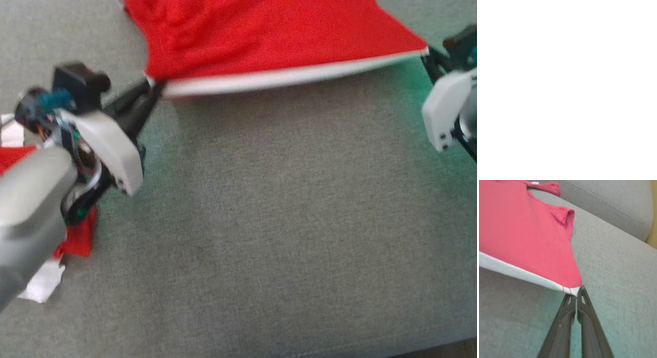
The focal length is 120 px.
the garment near (498, 226) distance from viewpoint: 141 mm
farther from camera (point (489, 225) vs point (598, 240)): point (598, 240)
depth order point (486, 287) vs point (572, 232) - farther: point (572, 232)
3D distance between point (489, 225) and the garment near (498, 226): 9 mm
farther target (point (623, 240), point (512, 298)): point (623, 240)
spatial distance point (623, 240) to point (485, 298): 238 mm
